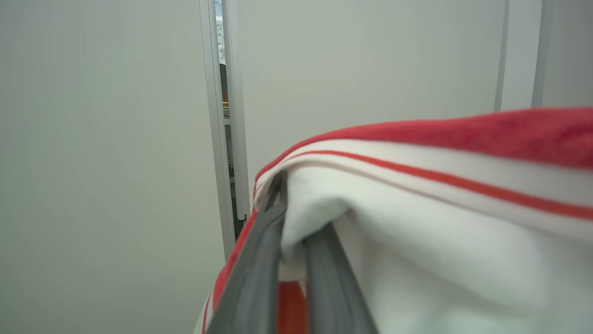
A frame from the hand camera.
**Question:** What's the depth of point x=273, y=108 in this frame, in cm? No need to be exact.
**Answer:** 56 centimetres

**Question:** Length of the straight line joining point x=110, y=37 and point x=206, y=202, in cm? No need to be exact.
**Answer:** 39 centimetres

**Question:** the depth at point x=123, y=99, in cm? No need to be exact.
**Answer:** 45 centimetres

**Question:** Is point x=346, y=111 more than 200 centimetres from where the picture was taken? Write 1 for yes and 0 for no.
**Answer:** 0

